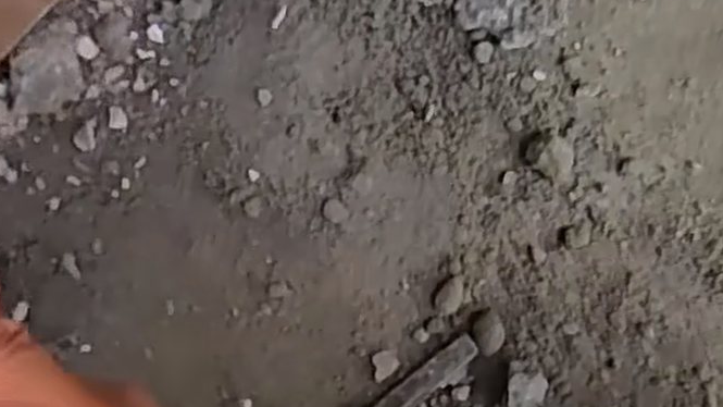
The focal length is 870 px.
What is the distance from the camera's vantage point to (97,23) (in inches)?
22.02

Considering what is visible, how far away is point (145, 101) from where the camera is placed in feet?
1.766

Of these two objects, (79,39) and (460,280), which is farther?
(79,39)

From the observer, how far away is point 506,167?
524mm

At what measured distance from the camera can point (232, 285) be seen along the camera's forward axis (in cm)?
50.1

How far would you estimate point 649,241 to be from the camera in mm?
514

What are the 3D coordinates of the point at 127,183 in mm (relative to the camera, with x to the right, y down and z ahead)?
(-137, -12, 528)

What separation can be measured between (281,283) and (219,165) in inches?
2.98

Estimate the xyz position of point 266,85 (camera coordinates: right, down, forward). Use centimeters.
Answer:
(-5.4, -6.8, 51.2)

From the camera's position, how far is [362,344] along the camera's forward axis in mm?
501

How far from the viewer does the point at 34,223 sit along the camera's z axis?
0.537m

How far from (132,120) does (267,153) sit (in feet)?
0.307

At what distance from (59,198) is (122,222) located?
0.044m

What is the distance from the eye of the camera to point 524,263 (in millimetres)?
505

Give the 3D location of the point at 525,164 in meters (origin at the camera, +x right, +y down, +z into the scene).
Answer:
(0.099, -0.023, 0.521)

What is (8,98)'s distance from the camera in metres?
0.551

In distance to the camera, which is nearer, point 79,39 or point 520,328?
point 520,328

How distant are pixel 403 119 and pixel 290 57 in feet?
0.246

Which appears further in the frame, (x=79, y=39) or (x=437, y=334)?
(x=79, y=39)

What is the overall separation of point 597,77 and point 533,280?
13.5 centimetres

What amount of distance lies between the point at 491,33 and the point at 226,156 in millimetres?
175
